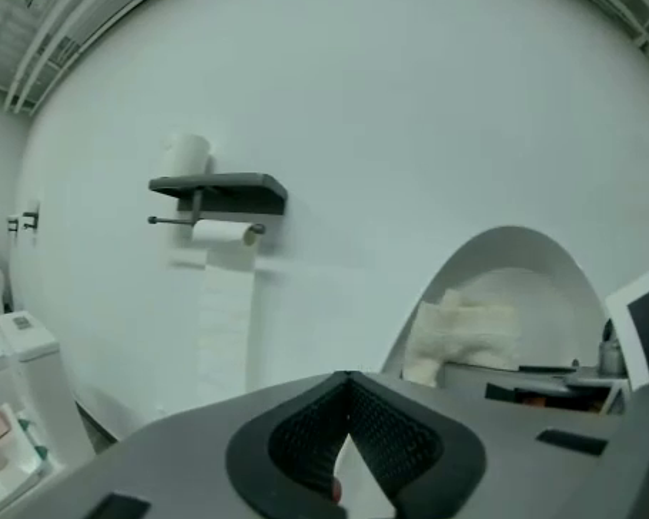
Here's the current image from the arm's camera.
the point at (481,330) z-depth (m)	0.119
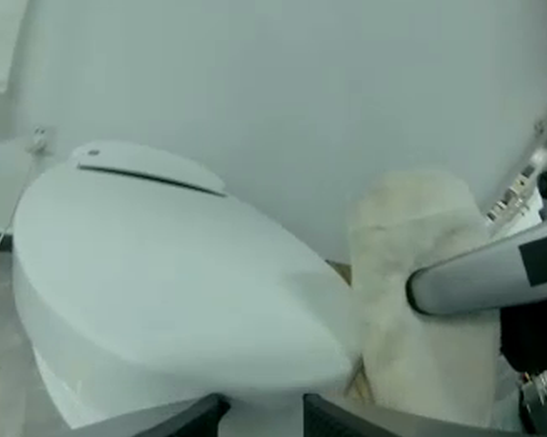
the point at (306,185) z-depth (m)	0.978
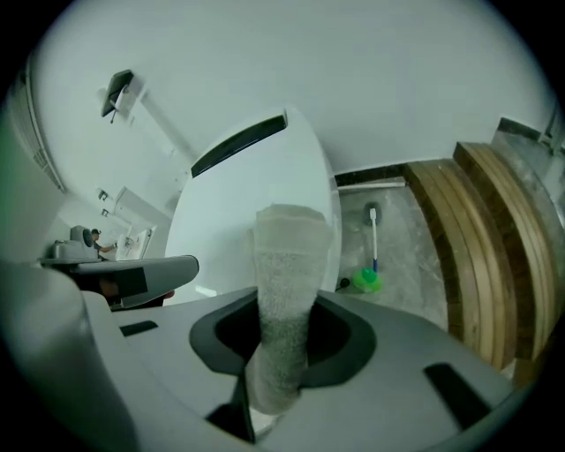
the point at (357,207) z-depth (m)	0.590
